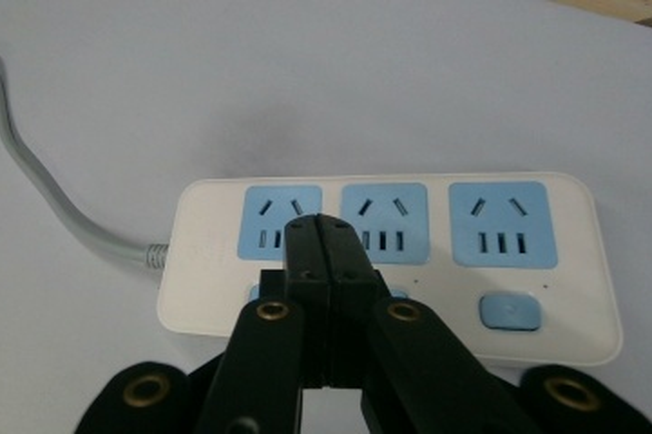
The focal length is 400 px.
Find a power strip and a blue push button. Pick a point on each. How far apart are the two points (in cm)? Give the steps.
Power strip: pixel (482, 241), depth ≈ 14.3 cm
Blue push button: pixel (511, 311), depth ≈ 13.1 cm
Difference in the image plane ≈ 2.3 cm
Depth difference = 14.3 - 13.1 = 1.2 cm
Straight-line distance = √(difference in the image plane² + depth difference²) = √(2.3² + 1.2²) = 2.6 cm
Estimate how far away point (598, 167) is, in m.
0.171
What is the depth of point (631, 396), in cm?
13.8
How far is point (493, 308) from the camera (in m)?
0.133
